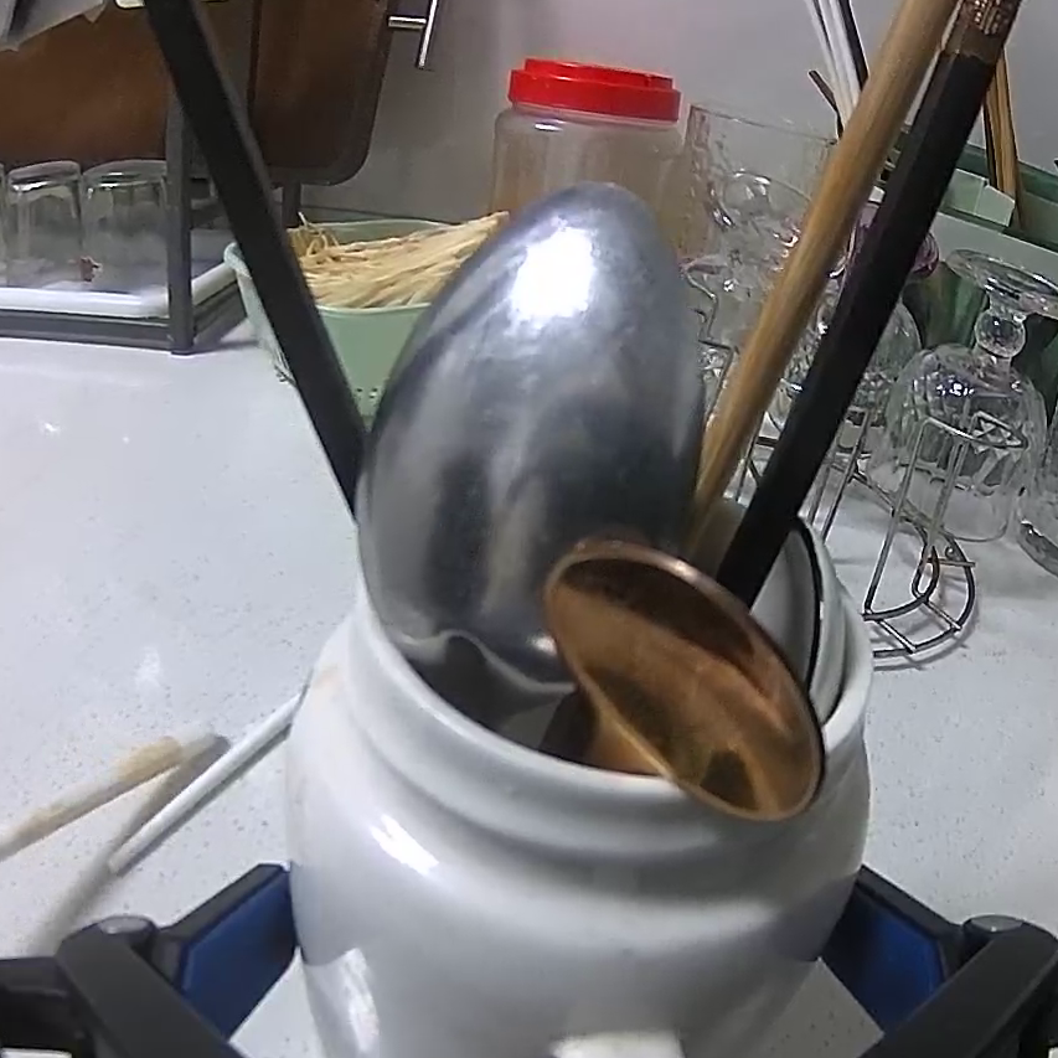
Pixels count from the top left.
which way does the copper spoon at (687, 697) move in the image to get to the silver spoon at (538, 435), up or down? up
To land on the red-lidded jar, should the silver spoon at (538, 435) move up or down on screen? up
Thinking about the red-lidded jar, would the silver spoon at (538, 435) need to go farther away from the camera or closer to the camera to end up in the same spot? farther
From this view, does the copper spoon at (687, 697) appear wider than 2 in? no
To get the copper spoon at (687, 697) over to the red-lidded jar, would it have to move closer to the camera or farther from the camera? farther
